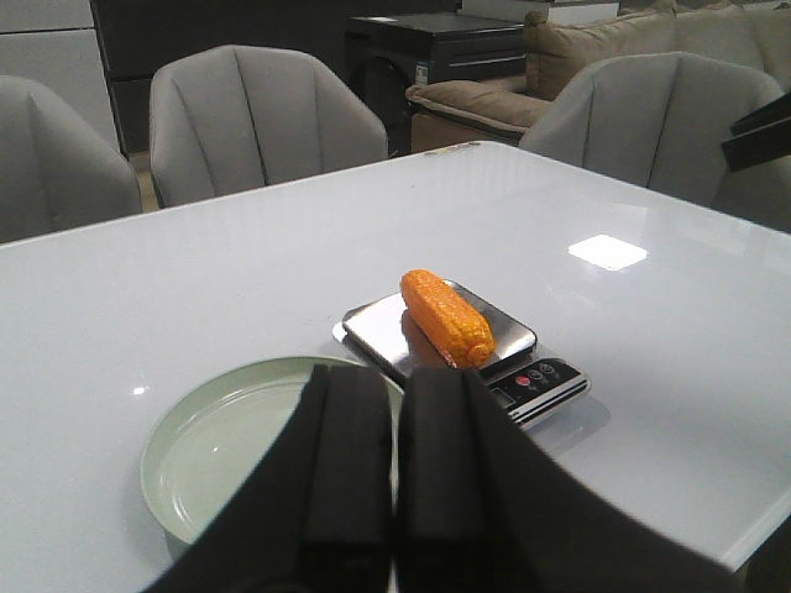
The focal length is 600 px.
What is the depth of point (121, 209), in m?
1.024
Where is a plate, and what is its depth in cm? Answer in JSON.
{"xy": [210, 441], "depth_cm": 45.8}
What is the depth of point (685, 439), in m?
0.480
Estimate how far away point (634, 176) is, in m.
1.218
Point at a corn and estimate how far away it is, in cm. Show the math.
Pixel: (451, 324)
Edge pixels: (425, 334), (465, 301)
Size in pixels = sqrt((465 - 425)^2 + (334 - 301)^2) = 52 px
Physical size ≈ 4.4 cm
Distance from the camera = focal length * physical size / size in pixels = 600 * 4.4 / 52 = 50.8 cm
